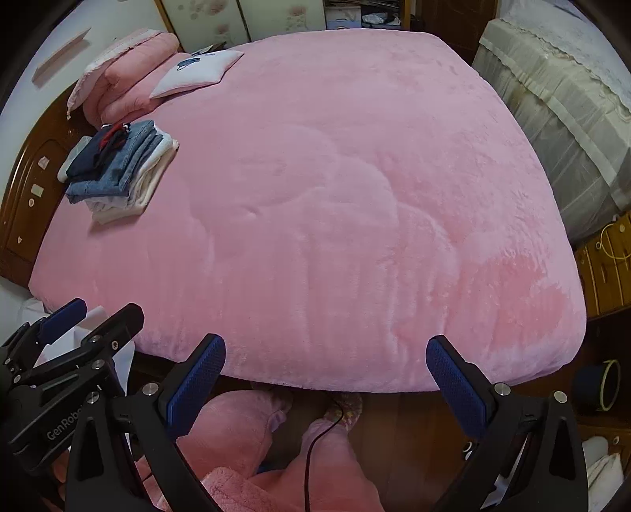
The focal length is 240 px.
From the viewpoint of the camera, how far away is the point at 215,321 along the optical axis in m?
0.34
